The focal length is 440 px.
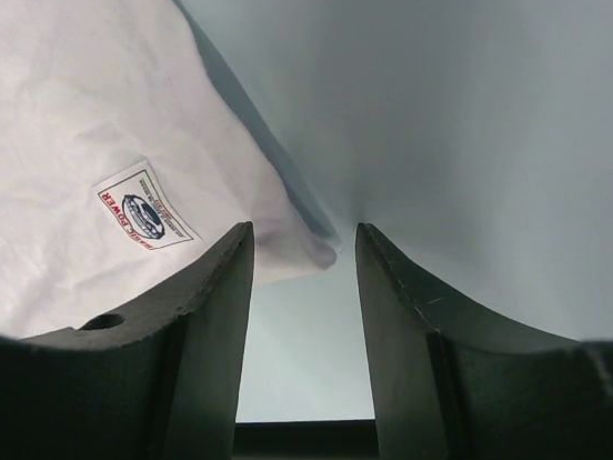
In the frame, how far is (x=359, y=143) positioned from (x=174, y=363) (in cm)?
9.0

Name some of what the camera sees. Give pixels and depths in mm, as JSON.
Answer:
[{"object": "small label", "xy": [144, 211], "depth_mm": 186}]

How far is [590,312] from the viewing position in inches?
5.47

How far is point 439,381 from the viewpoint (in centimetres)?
6.4

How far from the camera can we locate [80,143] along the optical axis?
0.586 ft

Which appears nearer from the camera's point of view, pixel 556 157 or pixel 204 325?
pixel 204 325

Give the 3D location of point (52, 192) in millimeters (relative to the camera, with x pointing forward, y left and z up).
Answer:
(203, 120, 18)

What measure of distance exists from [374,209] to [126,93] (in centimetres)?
9.8

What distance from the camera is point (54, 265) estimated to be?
23.7cm

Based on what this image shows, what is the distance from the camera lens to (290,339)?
201mm

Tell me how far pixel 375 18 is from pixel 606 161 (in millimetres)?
71

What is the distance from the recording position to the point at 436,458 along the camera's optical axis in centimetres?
6.5

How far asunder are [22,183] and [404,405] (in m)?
0.208

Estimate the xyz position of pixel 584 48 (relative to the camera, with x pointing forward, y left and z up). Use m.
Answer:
(0.102, -0.066, 0.043)

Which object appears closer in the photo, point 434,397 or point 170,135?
point 434,397

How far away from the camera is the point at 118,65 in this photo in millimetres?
151

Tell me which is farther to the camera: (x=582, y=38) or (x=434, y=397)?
(x=582, y=38)

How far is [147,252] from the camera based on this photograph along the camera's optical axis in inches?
7.92
